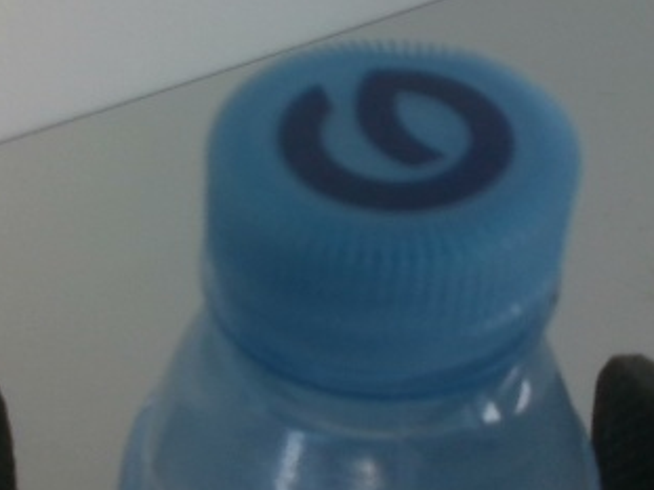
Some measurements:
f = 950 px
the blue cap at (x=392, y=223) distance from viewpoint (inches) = 13.8
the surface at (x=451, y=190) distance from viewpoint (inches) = 14.4
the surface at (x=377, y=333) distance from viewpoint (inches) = 12.2
